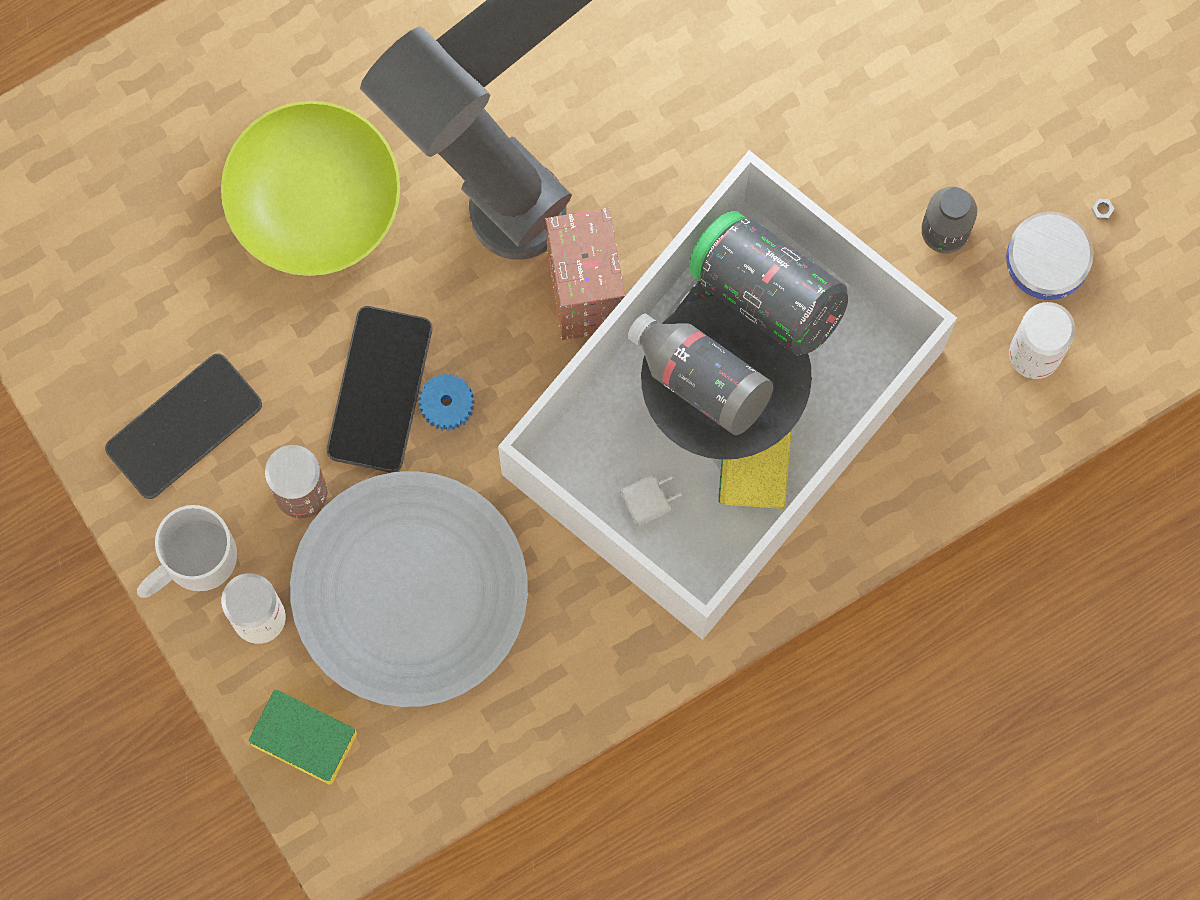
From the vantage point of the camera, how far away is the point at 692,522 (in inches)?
172.58

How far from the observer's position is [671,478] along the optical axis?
14.373ft

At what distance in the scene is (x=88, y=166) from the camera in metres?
4.446

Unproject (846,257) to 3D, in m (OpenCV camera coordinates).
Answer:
(0.243, -0.189, 4.327)

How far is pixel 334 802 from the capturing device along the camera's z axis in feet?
14.238

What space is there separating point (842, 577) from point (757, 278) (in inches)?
13.14

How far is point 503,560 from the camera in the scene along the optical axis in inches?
171.82

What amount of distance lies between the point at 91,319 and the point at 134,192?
0.137 meters

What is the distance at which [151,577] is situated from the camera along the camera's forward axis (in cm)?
430.1

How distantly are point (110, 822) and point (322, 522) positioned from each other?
0.878 metres

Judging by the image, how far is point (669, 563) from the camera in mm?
4377

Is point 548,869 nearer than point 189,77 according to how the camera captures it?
No

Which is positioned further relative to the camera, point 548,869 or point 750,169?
point 548,869

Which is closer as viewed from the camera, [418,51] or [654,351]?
[418,51]

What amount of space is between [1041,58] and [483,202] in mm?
600

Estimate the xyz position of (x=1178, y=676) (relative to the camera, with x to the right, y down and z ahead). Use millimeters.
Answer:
(676, 265, 5139)

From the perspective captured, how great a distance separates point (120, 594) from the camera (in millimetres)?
5154
